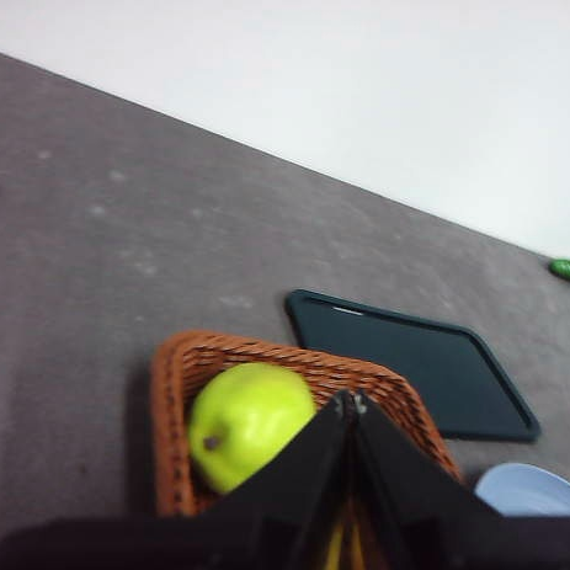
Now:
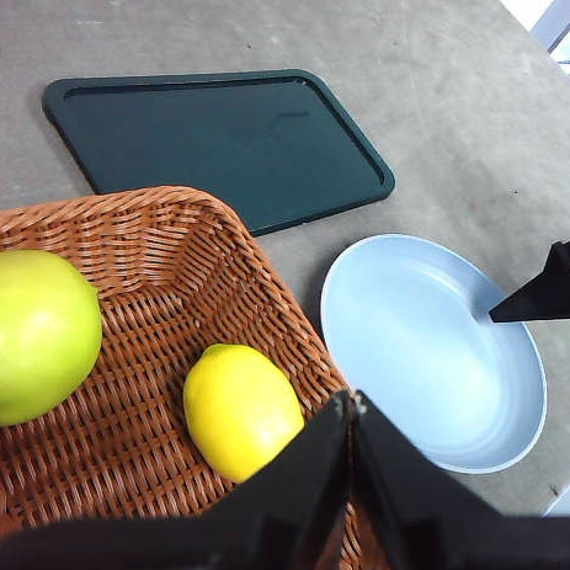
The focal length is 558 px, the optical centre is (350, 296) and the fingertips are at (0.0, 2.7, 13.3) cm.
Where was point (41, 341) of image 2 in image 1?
[279, 428]
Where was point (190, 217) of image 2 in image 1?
[383, 391]
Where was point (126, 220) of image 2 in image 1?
[338, 378]
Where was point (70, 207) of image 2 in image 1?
[309, 355]
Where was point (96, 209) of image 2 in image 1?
[324, 362]
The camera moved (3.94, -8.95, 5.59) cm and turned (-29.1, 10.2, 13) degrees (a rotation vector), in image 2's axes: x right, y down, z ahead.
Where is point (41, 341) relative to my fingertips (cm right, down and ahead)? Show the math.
In image 1: (279, 428)
Lens distortion: small
Without the rotation = (279, 428) rotated by (29.1, -10.2, -13) degrees = (173, 165)
Parallax in y = 165 - 341 = -176 px
Pixels from centre = 165 - 296 = -131 px
Depth = (focal length * move down - pixels from centre * move ahead) / parallax = (558 * (-8.95) - (-131) * 5.59) / (-176) = (-4994.1 - (-732.29)) / (-176) = -4261.81 / (-176) = 24.2 cm
Right of the camera = (x - centre x) * depth / focal length = (41 - 350) * 24.2 / 558 = -13.4 cm
Down from the camera = (y - centre y) * depth / focal length = (341 - 296) * 24.2 / 558 = 2.0 cm
Offset = (right, down, depth) - fingertips = (-13.4, 2.0, 24.2) - (0.0, 2.7, 13.3) = (-13.4, -0.7, 10.9) cm
Is that point where the fingertips would close? no
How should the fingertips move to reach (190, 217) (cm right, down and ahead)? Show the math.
In image 1: (383, 391)
Lens distortion: small
Without the rotation = (383, 391) rotated by (29.1, -10.2, -13) degrees = (269, 102)
Parallax in y = 102 - 217 = -115 px
Pixels from centre = 102 - 296 = -194 px
Depth = (focal length * move down - pixels from centre * move ahead) / parallax = (558 * (-8.95) - (-194) * 5.59) / (-115) = (-4994.1 - (-1084.46)) / (-115) = -3909.64 / (-115) = 34.0 cm
Right of the camera = (x - centre x) * depth / focal length = (190 - 350) * 34.0 / 558 = -9.7 cm
Down from the camera = (y - centre y) * depth / focal length = (217 - 296) * 34.0 / 558 = -4.8 cm
Offset = (right, down, depth) - fingertips = (-9.7, -4.8, 34.0) - (0.0, 2.7, 13.3) = (-9.7, -7.5, 20.7) cm
Is that point where the fingertips would close? no
